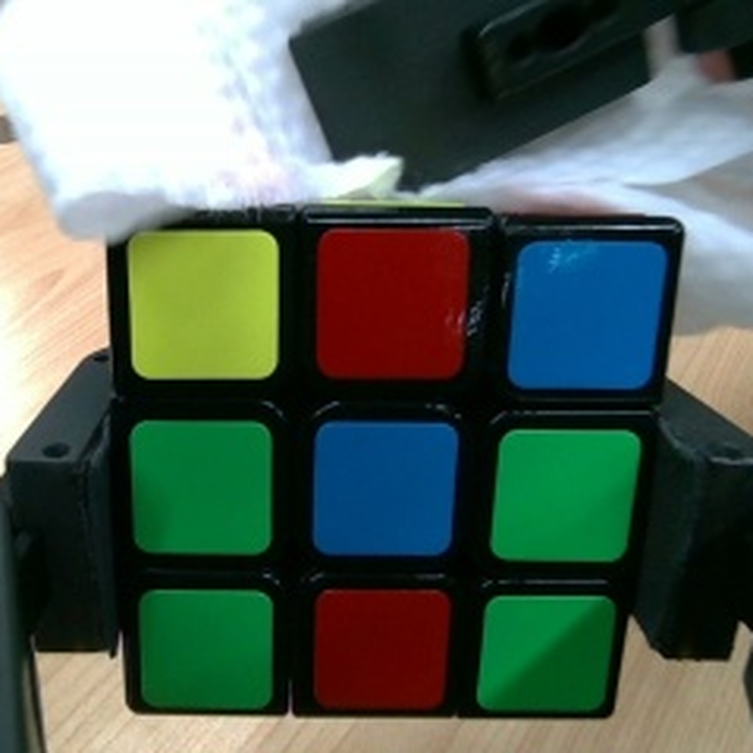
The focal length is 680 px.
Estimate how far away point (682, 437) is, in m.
0.074
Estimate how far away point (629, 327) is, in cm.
7.3
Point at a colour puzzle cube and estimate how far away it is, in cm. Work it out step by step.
Pixel: (390, 462)
Edges: (114, 459), (651, 459)
Apparent size = 651 - 114 = 537 px
Actual size ≈ 6.1 cm
Depth = focal length · actual size / apparent size = 680 · 6.1 / 537 = 7.7 cm
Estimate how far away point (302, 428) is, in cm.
7.6
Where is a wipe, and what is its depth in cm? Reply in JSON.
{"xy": [155, 108], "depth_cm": 8.7}
